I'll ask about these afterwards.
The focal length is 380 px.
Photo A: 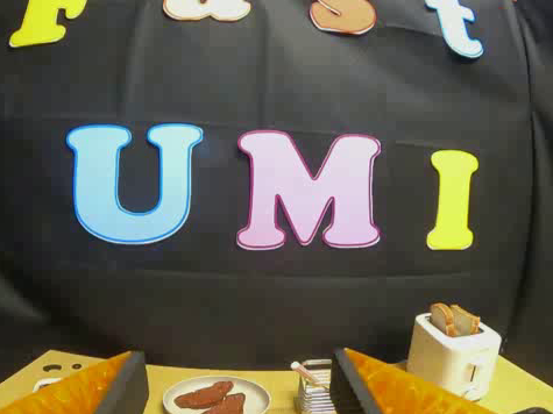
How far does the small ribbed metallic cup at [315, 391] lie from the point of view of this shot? about 593 mm
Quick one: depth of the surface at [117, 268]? about 801 mm
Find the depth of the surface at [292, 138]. about 881 mm
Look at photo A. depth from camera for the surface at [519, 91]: about 1030 mm
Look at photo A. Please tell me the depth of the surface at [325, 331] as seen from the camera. about 873 mm
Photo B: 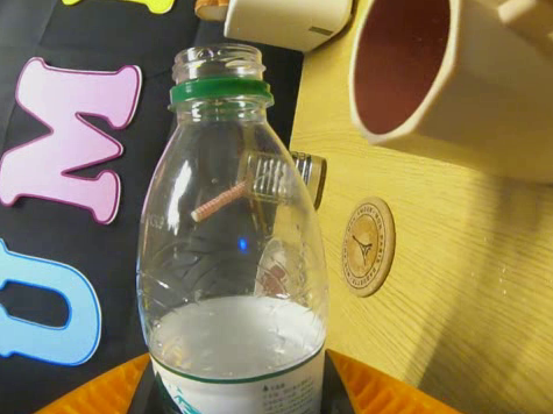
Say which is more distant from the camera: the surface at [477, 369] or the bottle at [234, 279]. the surface at [477, 369]
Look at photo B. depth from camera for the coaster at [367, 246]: about 366 mm
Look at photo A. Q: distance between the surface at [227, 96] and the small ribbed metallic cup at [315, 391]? about 737 mm
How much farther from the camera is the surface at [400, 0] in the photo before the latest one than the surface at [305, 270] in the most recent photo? 851 mm
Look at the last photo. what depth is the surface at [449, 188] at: about 276 mm
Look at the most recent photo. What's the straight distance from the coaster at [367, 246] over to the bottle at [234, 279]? about 283 mm
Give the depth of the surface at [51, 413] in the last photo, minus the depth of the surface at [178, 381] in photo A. -653 mm
